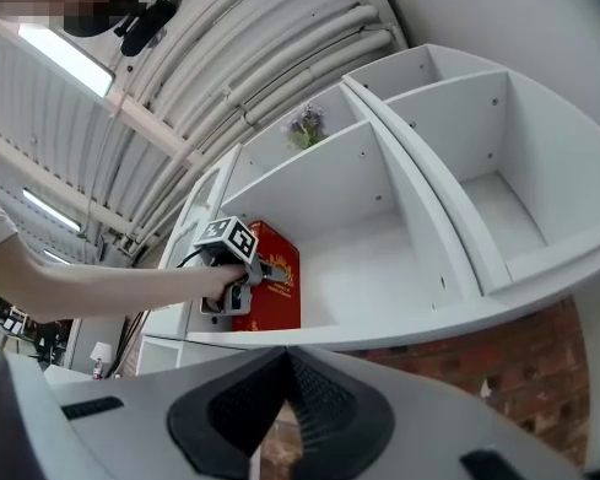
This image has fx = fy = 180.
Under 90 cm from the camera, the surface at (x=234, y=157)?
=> Yes.
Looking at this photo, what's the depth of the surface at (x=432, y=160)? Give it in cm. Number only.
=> 17
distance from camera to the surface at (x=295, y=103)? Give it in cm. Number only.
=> 104
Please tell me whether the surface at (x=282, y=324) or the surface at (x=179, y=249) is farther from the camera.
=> surface at (x=179, y=249)
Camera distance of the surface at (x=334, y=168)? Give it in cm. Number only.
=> 36
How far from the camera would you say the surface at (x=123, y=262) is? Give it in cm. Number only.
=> 256
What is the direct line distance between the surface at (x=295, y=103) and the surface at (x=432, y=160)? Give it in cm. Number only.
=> 117
